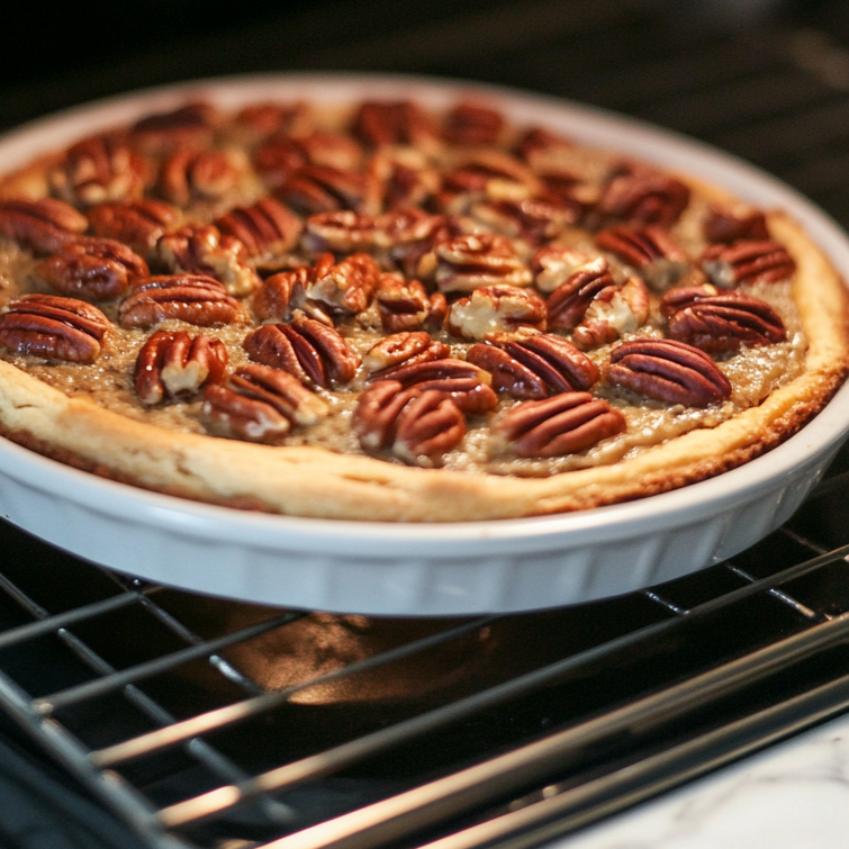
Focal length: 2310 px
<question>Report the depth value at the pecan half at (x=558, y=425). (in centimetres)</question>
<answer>About 58.9 centimetres.</answer>
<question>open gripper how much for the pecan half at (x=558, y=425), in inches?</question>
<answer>About 0.6 inches.</answer>
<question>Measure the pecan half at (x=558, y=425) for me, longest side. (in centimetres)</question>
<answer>About 3.3 centimetres.</answer>
